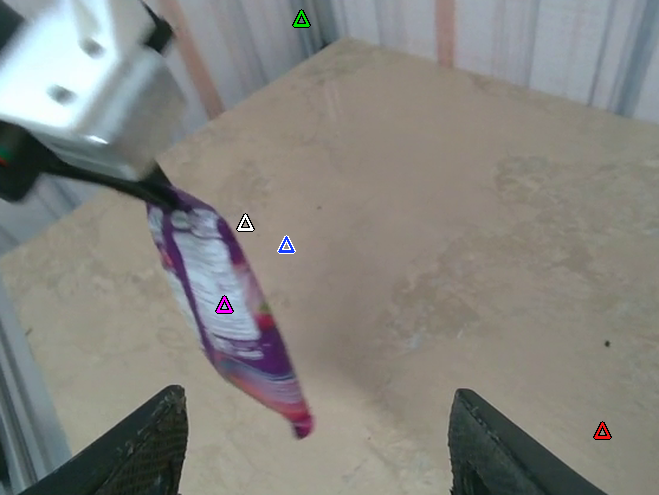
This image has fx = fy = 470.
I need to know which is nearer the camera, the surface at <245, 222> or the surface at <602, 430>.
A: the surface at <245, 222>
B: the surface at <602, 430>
B: the surface at <602, 430>
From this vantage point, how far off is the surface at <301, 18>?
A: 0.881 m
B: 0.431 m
A: 0.881 m
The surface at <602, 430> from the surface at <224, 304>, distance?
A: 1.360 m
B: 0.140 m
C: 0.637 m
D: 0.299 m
D: 0.299 m
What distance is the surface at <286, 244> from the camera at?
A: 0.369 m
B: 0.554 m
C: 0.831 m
B: 0.554 m
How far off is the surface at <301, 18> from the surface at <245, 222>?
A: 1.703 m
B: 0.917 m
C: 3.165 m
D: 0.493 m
D: 0.493 m
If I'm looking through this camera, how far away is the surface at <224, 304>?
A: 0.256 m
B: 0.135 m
A: 0.256 m
